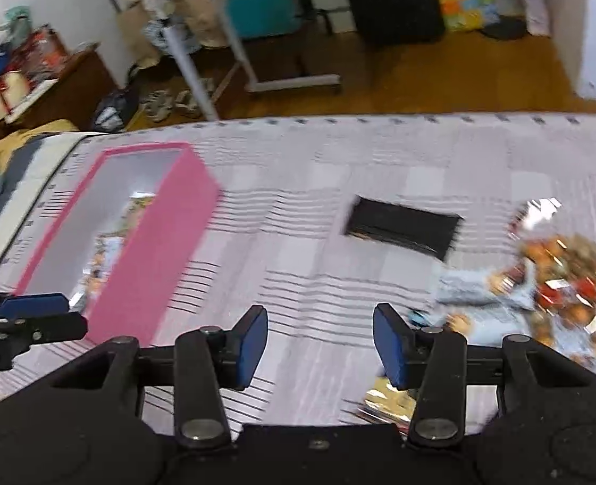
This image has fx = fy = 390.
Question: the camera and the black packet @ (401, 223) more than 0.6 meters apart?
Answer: nope

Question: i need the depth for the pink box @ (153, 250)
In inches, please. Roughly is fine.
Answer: 18 inches

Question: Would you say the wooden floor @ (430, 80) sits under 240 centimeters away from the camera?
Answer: yep

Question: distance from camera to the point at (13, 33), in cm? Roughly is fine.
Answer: 113 centimeters

